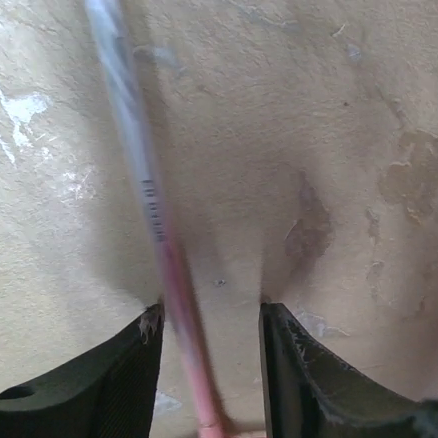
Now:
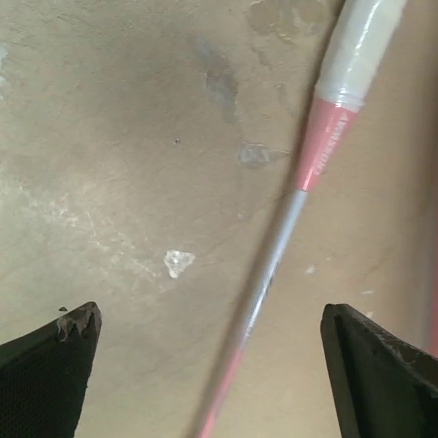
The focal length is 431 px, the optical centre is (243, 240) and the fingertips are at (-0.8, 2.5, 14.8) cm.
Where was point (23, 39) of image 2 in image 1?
[75, 100]
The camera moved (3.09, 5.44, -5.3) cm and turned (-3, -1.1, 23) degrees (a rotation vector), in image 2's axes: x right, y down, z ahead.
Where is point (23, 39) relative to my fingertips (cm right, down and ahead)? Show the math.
In image 1: (75, 100)
Lens distortion: small
Corrected for the turn = (75, 100) rotated by (3, 1.1, -23) degrees = (36, 153)
Parallax in y = 153 − 39 = 114 px
Pixels from centre = 153 − 240 = -87 px
Depth = (focal length × move down − pixels from centre × move ahead) / parallax = (431 × 5.44 − (-87) × (-5.3)) / 114 = (2344.64 − 461.1) / 114 = 1883.54 / 114 = 16.5 cm
Right of the camera = (x − centre x) × depth / focal length = (23 − 243) × 16.5 / 431 = -8.4 cm
Down from the camera = (y − centre y) × depth / focal length = (39 − 240) × 16.5 / 431 = -7.7 cm
From the fingertips = (right, down, depth) − fingertips = (-8.4, -7.7, 16.5) − (-0.8, 2.5, 14.8) = (-7.6, -10.2, 1.7) cm
Would closing now pinch that exact spot? no
